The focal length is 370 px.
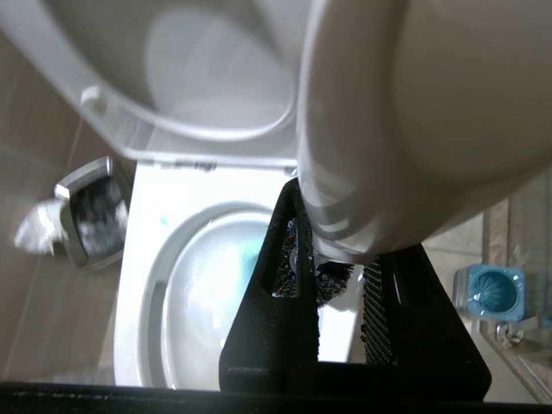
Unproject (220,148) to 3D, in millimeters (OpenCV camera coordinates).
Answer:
(-77, -83, 527)

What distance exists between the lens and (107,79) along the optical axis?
42.8 centimetres

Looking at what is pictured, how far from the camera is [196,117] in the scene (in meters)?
0.48

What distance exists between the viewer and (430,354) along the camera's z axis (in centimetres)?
7.1

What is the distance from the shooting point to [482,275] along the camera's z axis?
68.1 centimetres

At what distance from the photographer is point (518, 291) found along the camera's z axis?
654mm

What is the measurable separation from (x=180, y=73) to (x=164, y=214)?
0.25m

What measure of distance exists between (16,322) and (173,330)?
390mm

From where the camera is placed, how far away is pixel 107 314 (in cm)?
104.8

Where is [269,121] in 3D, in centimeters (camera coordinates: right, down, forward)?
(-0.8, -10.4, 45.4)

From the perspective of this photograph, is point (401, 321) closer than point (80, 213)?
Yes

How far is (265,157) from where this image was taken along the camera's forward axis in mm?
527

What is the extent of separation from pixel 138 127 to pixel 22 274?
506 mm

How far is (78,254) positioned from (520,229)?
940mm

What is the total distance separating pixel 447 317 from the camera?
78 mm

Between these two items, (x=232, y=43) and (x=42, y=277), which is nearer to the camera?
(x=232, y=43)
